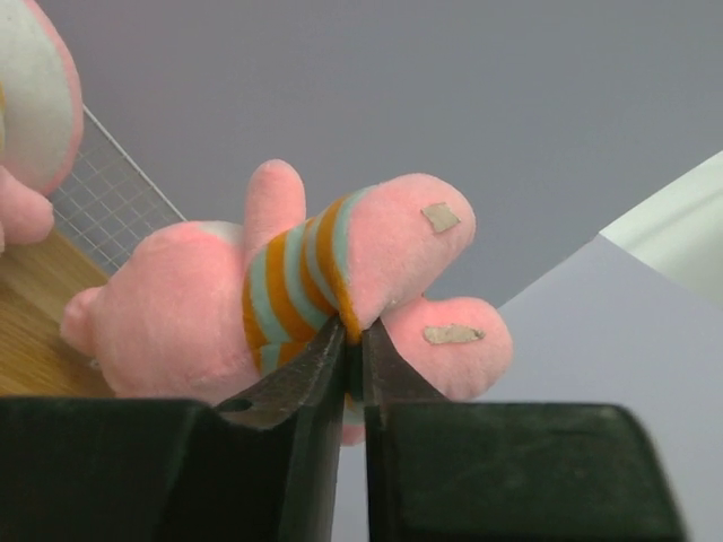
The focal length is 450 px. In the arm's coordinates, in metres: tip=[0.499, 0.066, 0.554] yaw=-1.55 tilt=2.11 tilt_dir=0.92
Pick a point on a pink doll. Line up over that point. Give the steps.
Pink doll: at (41, 117)
Where the gripper would land: (354, 323)
Gap right in the picture ≈ -0.156 m
Gap up in the picture ≈ 0.031 m
Picture right, in the arm's axes = (cos(yaw), sin(yaw)) = (cos(-1.55), sin(-1.55)) = (0.021, -1.000)
Picture up, in the arm's axes = (-sin(yaw), cos(yaw)) = (1.000, 0.021)
Move = gap right · picture right + gap up · picture up = -0.156 · (0.021, -1.000) + 0.031 · (1.000, 0.021) = (0.028, 0.157) m
New position = tip + move = (0.499, 0.066) + (0.028, 0.157) = (0.527, 0.223) m
Length of the move = √(0.028² + 0.157²) = 0.159 m
Lined up before moving (within 0.02 m)? 0.159 ≥ 0.02, so no
